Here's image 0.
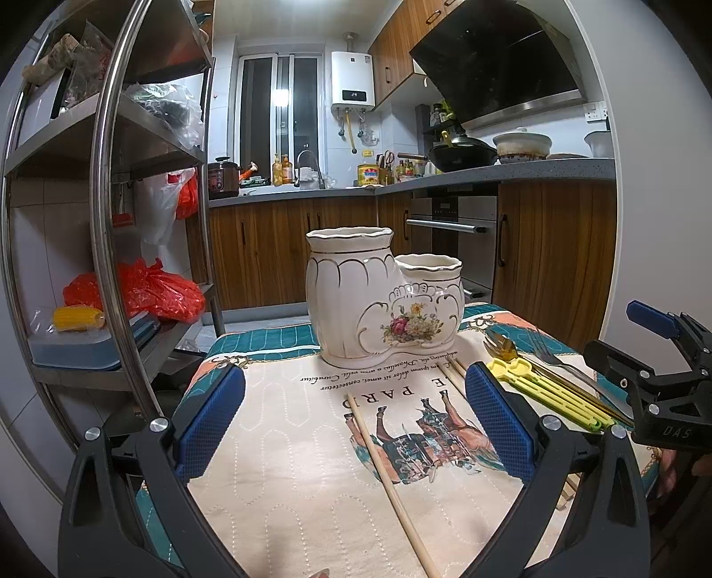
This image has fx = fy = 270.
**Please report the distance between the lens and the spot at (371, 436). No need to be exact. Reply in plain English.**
Roughly 177 mm from the viewpoint.

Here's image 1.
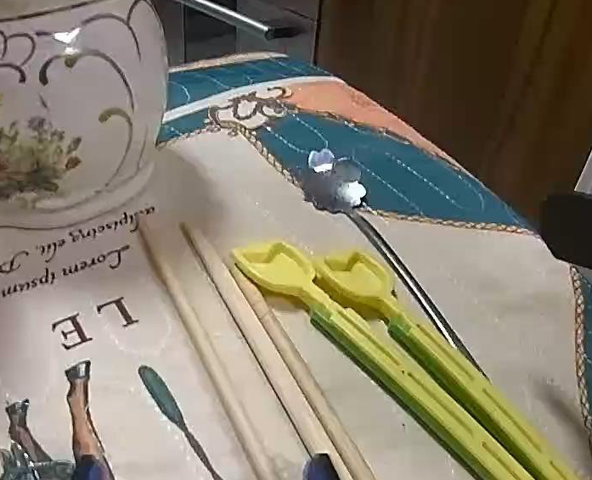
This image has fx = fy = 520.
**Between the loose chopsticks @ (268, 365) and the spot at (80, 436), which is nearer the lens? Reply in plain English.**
The nearer one is the spot at (80, 436).

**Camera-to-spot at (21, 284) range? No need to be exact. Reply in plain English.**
Looks like 158 mm.

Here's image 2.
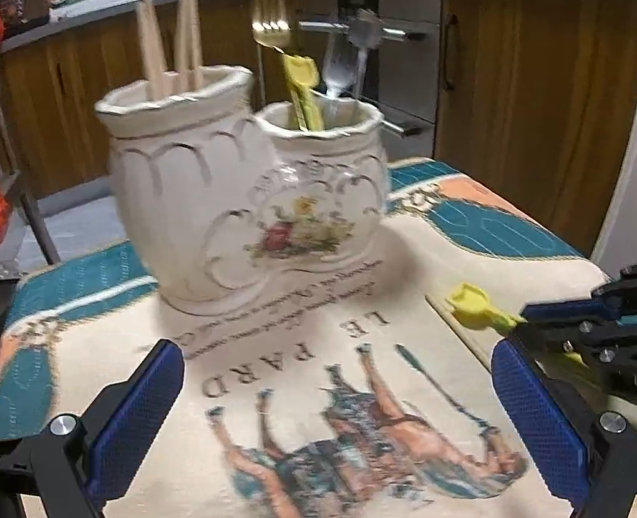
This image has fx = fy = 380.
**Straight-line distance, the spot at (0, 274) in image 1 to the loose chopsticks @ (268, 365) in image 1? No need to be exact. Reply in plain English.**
Straight line: 98 mm.

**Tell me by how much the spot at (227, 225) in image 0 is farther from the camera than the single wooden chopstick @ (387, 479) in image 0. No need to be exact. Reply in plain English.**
It's 1334 mm deeper.

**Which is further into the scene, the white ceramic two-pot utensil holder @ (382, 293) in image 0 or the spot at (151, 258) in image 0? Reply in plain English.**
The spot at (151, 258) in image 0, I'd say.

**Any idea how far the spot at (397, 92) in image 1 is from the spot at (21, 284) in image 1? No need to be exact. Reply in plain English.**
roughly 543 mm

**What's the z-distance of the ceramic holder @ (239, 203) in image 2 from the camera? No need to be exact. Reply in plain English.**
It's 187 mm away.

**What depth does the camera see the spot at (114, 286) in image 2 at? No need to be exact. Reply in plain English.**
Its depth is about 248 mm.

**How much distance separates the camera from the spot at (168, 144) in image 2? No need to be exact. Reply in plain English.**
It's about 161 mm away.

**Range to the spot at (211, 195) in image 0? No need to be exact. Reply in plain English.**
Its depth is about 1469 mm.

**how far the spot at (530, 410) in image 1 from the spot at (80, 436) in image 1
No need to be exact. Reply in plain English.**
About 133 mm apart.

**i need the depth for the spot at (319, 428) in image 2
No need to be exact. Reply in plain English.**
168 mm.

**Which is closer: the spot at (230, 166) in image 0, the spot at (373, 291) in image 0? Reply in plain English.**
The spot at (373, 291) in image 0, I think.

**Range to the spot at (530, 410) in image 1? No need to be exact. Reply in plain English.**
I'd say 146 mm.

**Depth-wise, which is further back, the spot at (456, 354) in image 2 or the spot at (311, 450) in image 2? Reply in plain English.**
The spot at (456, 354) in image 2, by depth.

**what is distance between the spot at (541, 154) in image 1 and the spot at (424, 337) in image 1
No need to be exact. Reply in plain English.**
Somewhere around 404 mm.

